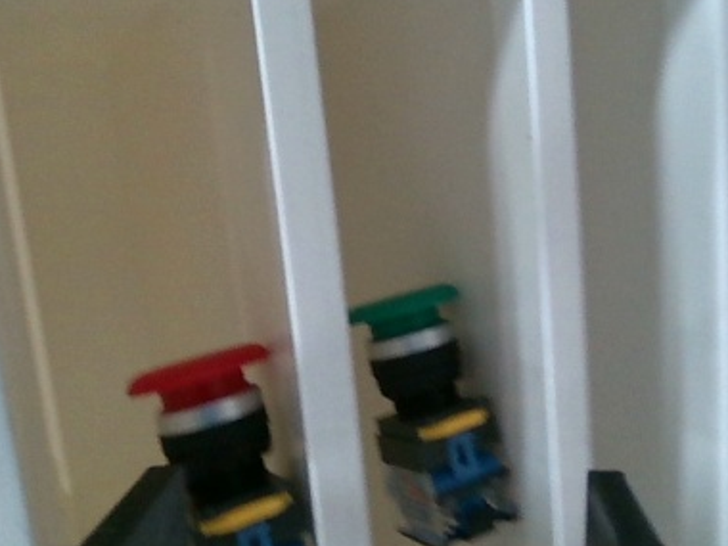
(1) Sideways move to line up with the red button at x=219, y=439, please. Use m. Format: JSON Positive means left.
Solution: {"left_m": 0.046}
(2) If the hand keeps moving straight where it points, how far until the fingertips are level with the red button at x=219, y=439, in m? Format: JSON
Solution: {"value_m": 0.032}
